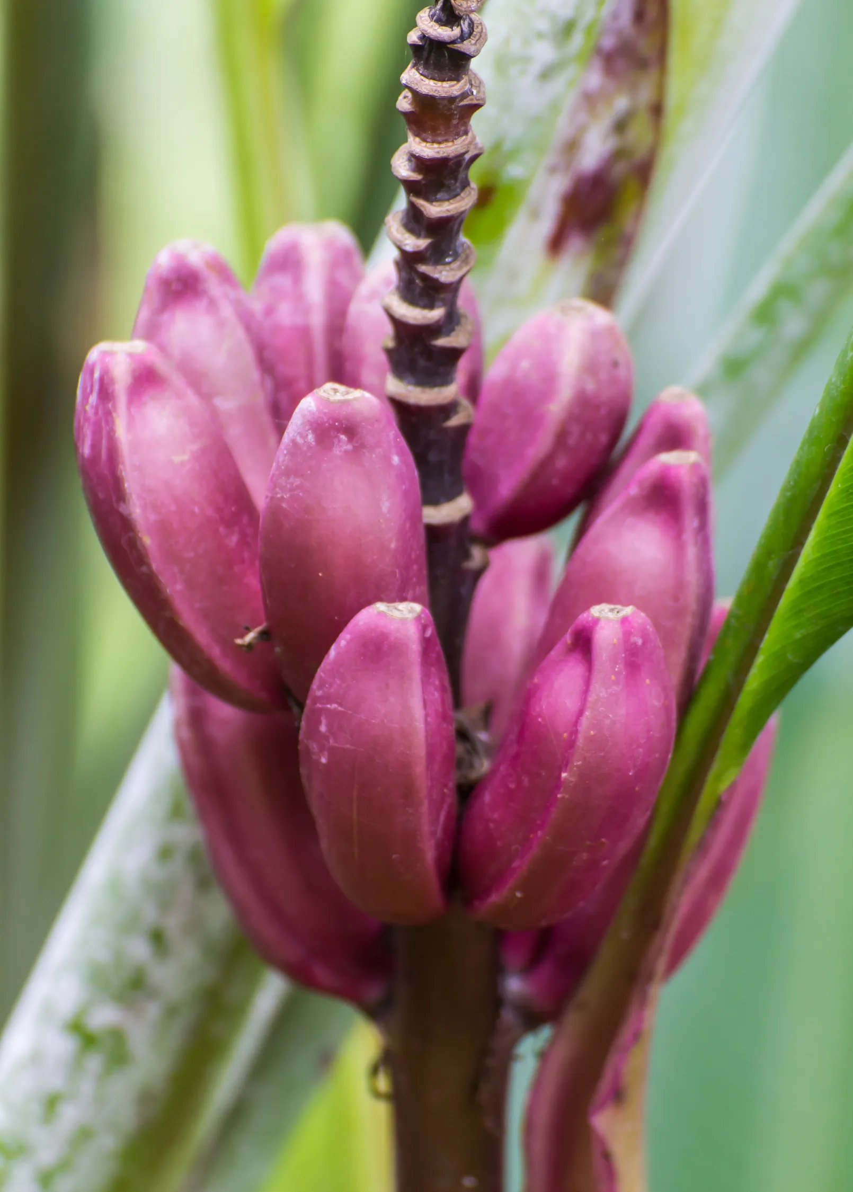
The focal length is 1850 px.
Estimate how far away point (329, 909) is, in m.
0.435
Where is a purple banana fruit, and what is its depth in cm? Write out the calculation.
Position in the image: (385, 763)
Endpoints: (378, 606), (390, 921)
Size in the image = sqrt((390 - 378)^2 + (921 - 606)^2) = 315 px
True size: about 6.2 cm
Distance from the camera = focal length * true size / size in the image = 1850 * 6.2 / 315 = 36.4 cm
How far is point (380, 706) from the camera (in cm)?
35.7
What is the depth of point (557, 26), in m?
0.446
